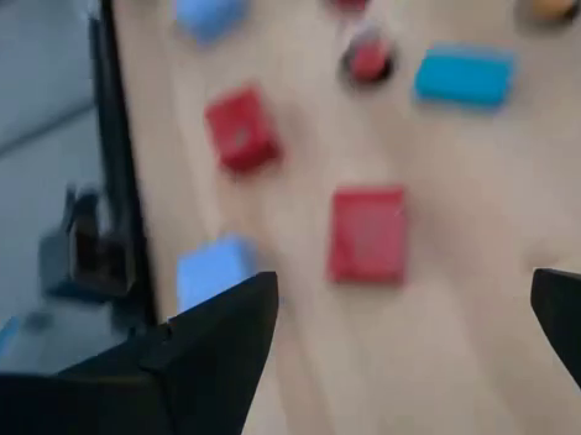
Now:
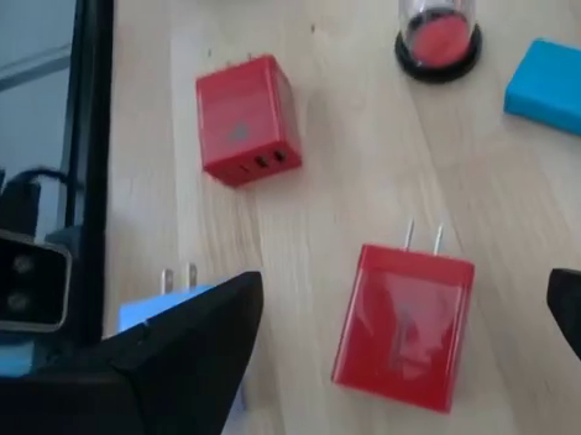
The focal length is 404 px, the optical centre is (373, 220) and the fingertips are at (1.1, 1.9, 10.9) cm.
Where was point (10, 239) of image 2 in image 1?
[86, 234]
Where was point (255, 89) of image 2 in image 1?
[246, 110]
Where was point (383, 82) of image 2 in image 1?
[334, 92]
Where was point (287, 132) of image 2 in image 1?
[272, 133]
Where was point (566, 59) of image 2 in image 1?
[447, 61]
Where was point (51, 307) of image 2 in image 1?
[120, 277]
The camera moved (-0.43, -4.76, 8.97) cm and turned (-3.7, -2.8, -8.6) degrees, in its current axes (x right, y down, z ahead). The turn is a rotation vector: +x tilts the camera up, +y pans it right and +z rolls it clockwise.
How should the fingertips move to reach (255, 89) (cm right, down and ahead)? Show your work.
Match in image 1: (246, 110)
Lens distortion: small
Corrected for the turn = (246, 110) rotated by (3.7, 2.8, 8.6) degrees = (285, 67)
Shift in x = 285 - 255 = 30 px
Pixels from centre = 285 - 373 = -88 px
Depth = (focal length * move right - pixels from centre * move ahead) / shift = (404 * (-0.43) - (-88) * 8.97) / 30 = (-173.72 - (-789.36)) / 30 = 615.64 / 30 = 20.5 cm
Right of the camera = (x - centre x) * depth / focal length = (255 - 373) * 20.5 / 404 = -6.0 cm
Down from the camera = (y - centre y) * depth / focal length = (89 - 220) * 20.5 / 404 = -6.6 cm
From the fingertips = (right, down, depth) - fingertips = (-6.0, -6.6, 20.5) - (1.1, 1.9, 10.9) = (-7.1, -8.5, 9.6) cm
Is that point where the fingertips would close? no
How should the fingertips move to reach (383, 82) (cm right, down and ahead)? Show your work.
Match in image 1: (334, 92)
Lens distortion: small
Corrected for the turn = (334, 92) rotated by (3.7, 2.8, 8.6) degrees = (375, 60)
Shift in y = 60 - 82 = -22 px
Pixels from centre = 60 - 220 = -160 px
Depth = (focal length * move down - pixels from centre * move ahead) / shift = (404 * (-4.76) - (-160) * 8.97) / (-22) = (-1923.04 - (-1435.2)) / (-22) = -487.84 / (-22) = 22.2 cm
Right of the camera = (x - centre x) * depth / focal length = (383 - 373) * 22.2 / 404 = 0.5 cm
Down from the camera = (y - centre y) * depth / focal length = (82 - 220) * 22.2 / 404 = -7.6 cm
From the fingertips = (right, down, depth) - fingertips = (0.5, -7.6, 22.2) - (1.1, 1.9, 10.9) = (-0.6, -9.5, 11.3) cm
Is that point where the fingertips would close? no
